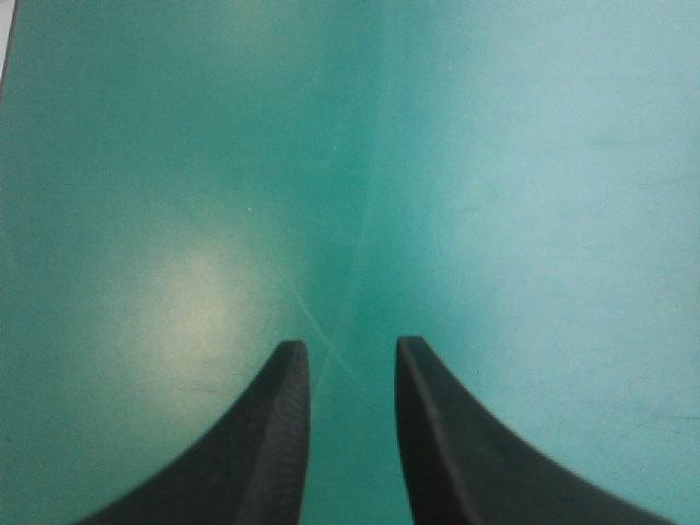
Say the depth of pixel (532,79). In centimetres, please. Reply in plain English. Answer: In this image, the depth of pixel (532,79) is roughly 24.9 cm.
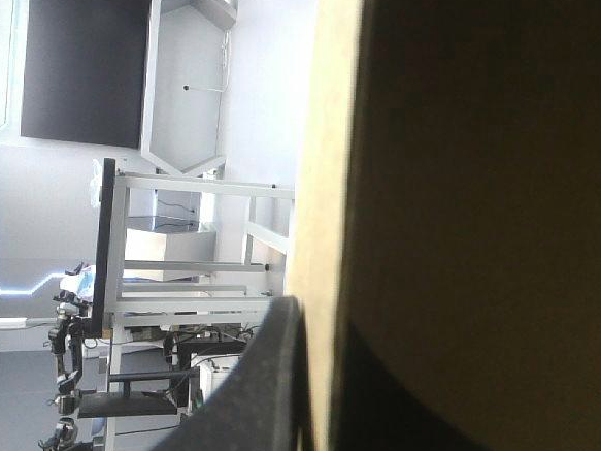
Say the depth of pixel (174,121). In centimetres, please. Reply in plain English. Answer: In this image, the depth of pixel (174,121) is roughly 341.1 cm.
